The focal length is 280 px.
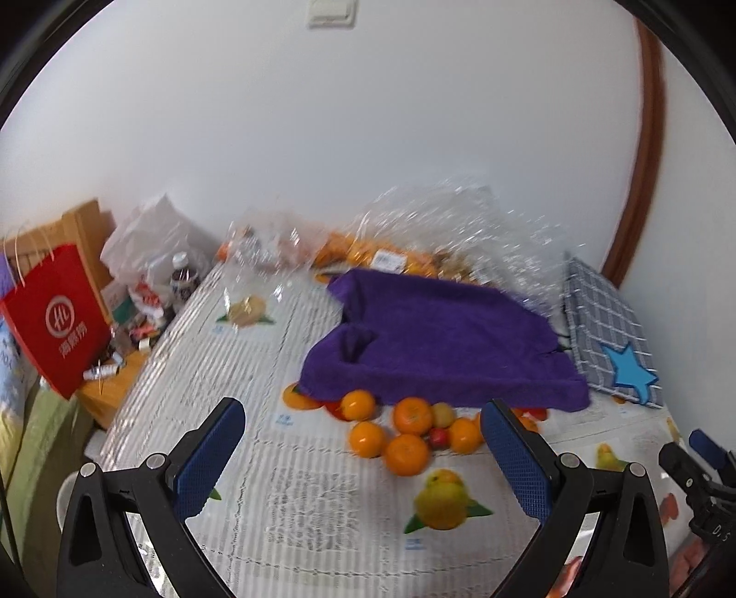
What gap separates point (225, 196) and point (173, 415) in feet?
1.592

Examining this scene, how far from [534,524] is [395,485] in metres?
0.152

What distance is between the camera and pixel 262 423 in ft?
0.847

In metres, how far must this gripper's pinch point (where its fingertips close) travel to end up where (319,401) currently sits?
0.173

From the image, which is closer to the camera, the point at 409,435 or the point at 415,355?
the point at 409,435

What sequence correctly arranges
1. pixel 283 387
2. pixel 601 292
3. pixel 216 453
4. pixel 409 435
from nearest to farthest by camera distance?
pixel 216 453 → pixel 409 435 → pixel 283 387 → pixel 601 292

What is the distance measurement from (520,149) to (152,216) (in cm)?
74.4

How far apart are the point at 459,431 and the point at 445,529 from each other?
0.098 metres

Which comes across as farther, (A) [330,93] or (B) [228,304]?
(A) [330,93]

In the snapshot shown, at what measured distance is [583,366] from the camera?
0.337 metres

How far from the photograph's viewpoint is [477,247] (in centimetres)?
48.2

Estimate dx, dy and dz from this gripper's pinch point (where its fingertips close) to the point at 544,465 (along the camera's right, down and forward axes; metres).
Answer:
(0.053, 0.008, -0.068)

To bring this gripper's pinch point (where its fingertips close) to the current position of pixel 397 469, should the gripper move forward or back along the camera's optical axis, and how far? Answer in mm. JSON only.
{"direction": "forward", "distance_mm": 93}

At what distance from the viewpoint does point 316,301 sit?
42.6 cm

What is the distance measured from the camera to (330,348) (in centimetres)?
30.0

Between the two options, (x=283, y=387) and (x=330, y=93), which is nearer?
(x=283, y=387)

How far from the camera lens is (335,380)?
0.288m

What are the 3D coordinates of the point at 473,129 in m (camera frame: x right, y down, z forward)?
(0.218, -0.377, 0.437)

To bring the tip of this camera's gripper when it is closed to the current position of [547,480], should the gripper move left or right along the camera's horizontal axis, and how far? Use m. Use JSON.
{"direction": "right", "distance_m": 0.052}

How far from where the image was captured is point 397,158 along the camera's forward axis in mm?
487

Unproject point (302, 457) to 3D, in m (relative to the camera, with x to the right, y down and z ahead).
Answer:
(-0.057, 0.128, 0.237)

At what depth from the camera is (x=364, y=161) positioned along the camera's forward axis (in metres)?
0.495

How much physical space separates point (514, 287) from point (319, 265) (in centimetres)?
35.0

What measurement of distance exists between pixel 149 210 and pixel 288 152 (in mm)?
295

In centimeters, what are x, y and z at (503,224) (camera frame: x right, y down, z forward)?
(25.5, -17.2, 44.8)

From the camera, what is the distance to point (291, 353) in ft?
1.113

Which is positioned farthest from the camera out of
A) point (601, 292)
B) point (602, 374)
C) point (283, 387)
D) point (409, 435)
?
point (601, 292)
